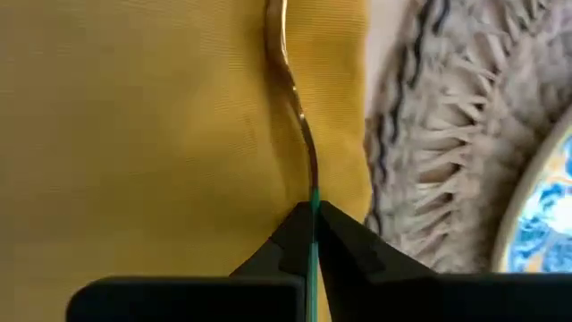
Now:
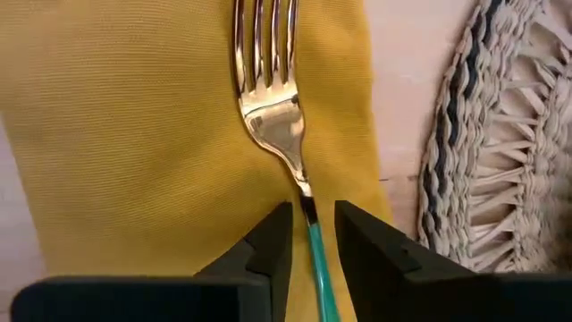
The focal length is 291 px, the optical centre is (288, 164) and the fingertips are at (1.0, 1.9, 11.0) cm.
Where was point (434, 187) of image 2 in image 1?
[386, 134]
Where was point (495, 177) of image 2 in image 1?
[447, 132]
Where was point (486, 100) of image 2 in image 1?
[453, 41]
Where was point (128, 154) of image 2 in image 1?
out of view
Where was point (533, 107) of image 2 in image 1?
[494, 60]
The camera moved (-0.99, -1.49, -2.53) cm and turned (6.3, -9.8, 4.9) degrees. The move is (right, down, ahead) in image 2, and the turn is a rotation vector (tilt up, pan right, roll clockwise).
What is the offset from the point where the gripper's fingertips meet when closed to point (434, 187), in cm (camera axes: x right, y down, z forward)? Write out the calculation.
Match in image 1: (386, 134)
Lens distortion: small
With the camera's turn undone = (386, 134) rotated by (-6.3, 9.8, -4.9) degrees = (443, 154)
Shift in y = 154 - 187 = -33 px
Pixels from centre = 154 - 164 = -10 px
Depth = (focal length * move down - pixels from centre * move ahead) / shift = (291 * (-1.49) - (-10) * (-2.53)) / (-33) = (-433.59 - 25.3) / (-33) = -458.89 / (-33) = 13.9 cm
Right of the camera = (x - centre x) * depth / focal length = (434 - 288) * 13.9 / 291 = 7.0 cm
Down from the camera = (y - centre y) * depth / focal length = (187 - 164) * 13.9 / 291 = 1.1 cm
Offset = (right, down, depth) - fingertips = (7.0, 1.1, 13.9) - (1.0, 1.9, 11.0) = (6.0, -0.8, 2.9) cm
Would closing now pinch that exact spot? no
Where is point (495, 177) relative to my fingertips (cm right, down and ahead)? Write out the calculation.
Match in image 1: (447, 132)
Lens distortion: small
With the camera's turn undone = (447, 132) rotated by (-6.3, 9.8, -4.9) degrees = (515, 145)
Shift in y = 145 - 177 = -32 px
Pixels from centre = 145 - 164 = -19 px
Depth = (focal length * move down - pixels from centre * move ahead) / shift = (291 * (-1.49) - (-19) * (-2.53)) / (-32) = (-433.59 - 48.07) / (-32) = -481.66 / (-32) = 15.1 cm
Right of the camera ≈ 10.9 cm
Down from the camera ≈ 0.7 cm
Offset = (right, down, depth) - fingertips = (10.9, 0.7, 15.1) - (1.0, 1.9, 11.0) = (9.9, -1.2, 4.1) cm
Would closing now pinch that exact spot? no
